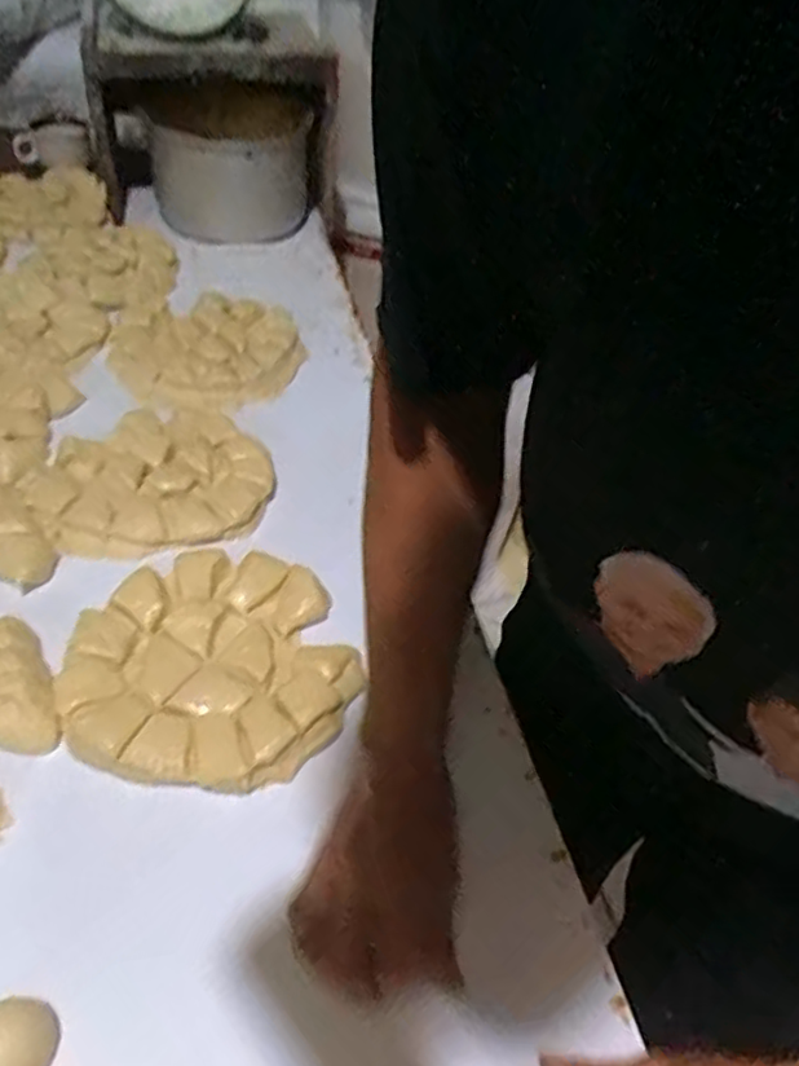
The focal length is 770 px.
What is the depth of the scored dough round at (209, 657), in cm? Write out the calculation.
Opposite edges: (55, 676), (363, 674)
Physical size ≈ 23.1 cm
Size in the image = sqrt((363 - 55)^2 + (676 - 674)^2) = 308 px
Depth = focal length * physical size / size in the image = 770 * 23.1 / 308 = 57.8 cm
